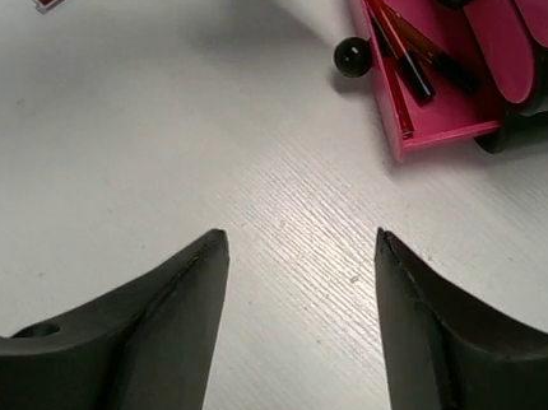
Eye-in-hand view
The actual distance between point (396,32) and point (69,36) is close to 0.273 m.
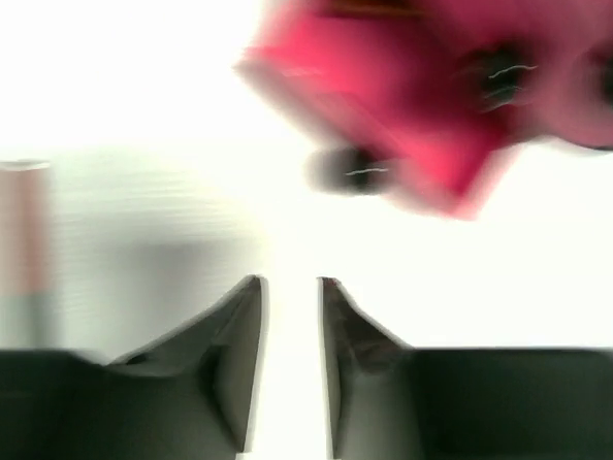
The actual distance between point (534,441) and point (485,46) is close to 0.203 m.
